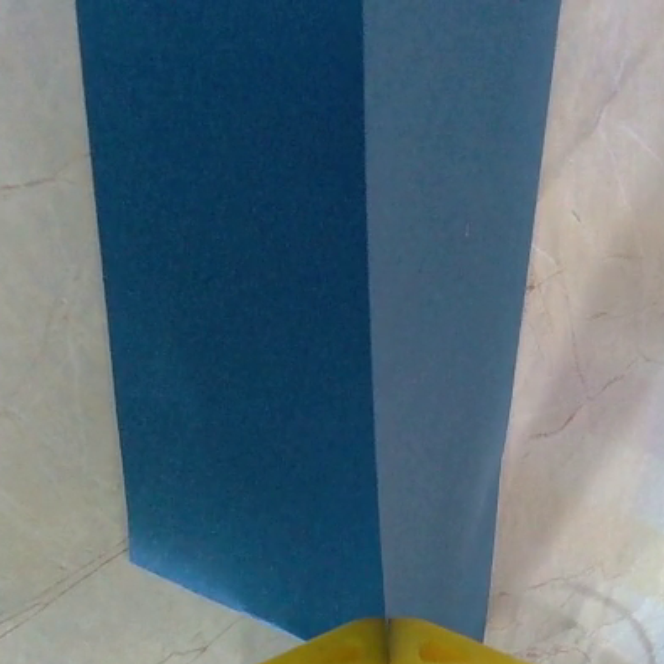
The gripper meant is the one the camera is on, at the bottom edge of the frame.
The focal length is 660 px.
### left or right to line up w/ the paper at (241, 303)?
A. left
B. right
A. left

### Going by the picture from the wrist, should the gripper shift up or shift down to point at the paper at (241, 303)?
A. down
B. up
B. up

